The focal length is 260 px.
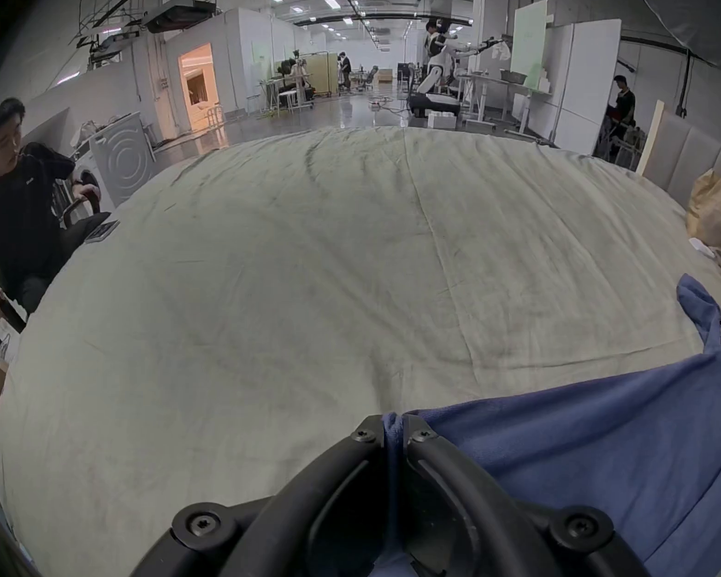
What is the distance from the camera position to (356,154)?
550mm

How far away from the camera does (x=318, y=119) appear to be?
11.764ft

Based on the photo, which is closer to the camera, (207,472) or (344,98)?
(207,472)

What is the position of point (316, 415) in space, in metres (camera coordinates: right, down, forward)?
(-0.034, 0.091, 0.176)

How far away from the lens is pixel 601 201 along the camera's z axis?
40.6 cm

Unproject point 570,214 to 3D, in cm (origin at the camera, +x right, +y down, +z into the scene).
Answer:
(36.6, -14.0, 35.5)

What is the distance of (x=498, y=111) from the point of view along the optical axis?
3.700 m

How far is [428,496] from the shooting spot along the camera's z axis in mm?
67

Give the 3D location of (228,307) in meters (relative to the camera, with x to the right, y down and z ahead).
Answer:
(-0.139, 0.018, 0.256)

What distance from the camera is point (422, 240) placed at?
306 mm

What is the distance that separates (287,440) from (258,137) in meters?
4.177

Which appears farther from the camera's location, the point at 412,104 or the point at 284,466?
the point at 412,104

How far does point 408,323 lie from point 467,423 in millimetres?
114

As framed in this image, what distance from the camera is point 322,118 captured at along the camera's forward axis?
11.856 feet

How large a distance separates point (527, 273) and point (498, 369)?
135 mm

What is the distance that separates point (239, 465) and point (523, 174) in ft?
2.194

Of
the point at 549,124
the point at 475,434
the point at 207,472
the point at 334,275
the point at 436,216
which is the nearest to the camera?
the point at 475,434

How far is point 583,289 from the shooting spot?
0.772 ft

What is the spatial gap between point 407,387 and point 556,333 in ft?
0.514

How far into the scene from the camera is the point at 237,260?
0.308 metres

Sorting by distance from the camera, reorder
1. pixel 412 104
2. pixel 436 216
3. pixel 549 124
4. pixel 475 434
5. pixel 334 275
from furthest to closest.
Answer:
pixel 412 104
pixel 549 124
pixel 436 216
pixel 334 275
pixel 475 434

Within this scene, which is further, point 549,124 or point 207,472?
point 549,124

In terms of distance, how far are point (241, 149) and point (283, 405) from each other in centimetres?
83.0
